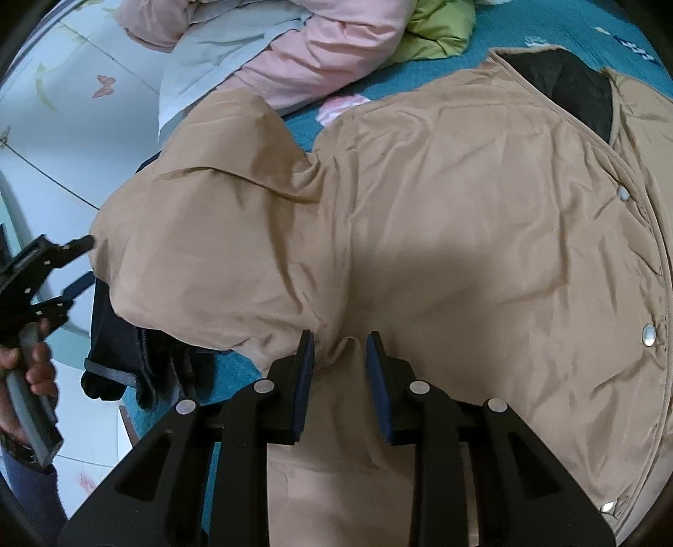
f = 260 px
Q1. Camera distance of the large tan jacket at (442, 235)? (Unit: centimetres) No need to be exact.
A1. 12cm

